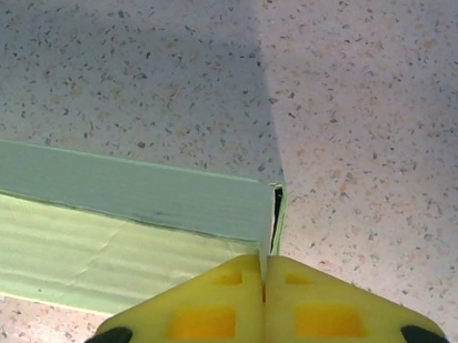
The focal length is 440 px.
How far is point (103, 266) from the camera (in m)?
0.109
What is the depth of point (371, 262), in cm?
20.2
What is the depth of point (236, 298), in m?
0.073
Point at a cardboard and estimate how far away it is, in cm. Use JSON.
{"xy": [92, 232], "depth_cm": 10.5}
